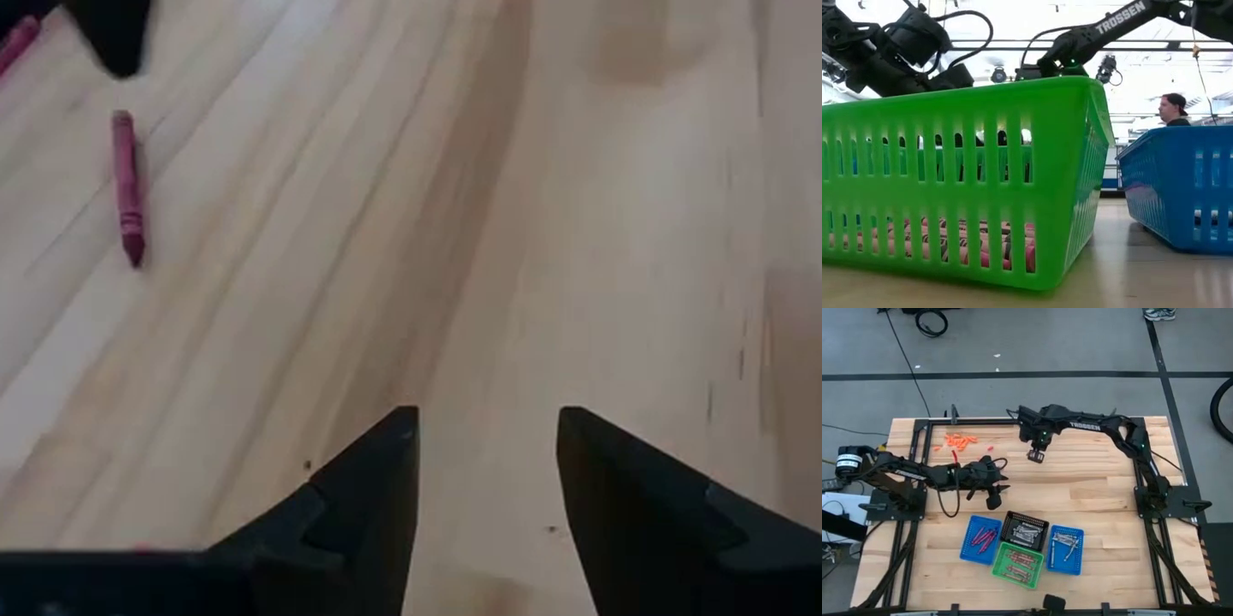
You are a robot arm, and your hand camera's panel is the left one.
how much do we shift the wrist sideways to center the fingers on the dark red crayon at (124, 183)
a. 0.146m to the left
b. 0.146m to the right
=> a
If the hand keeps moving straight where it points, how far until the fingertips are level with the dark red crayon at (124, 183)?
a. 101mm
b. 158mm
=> b
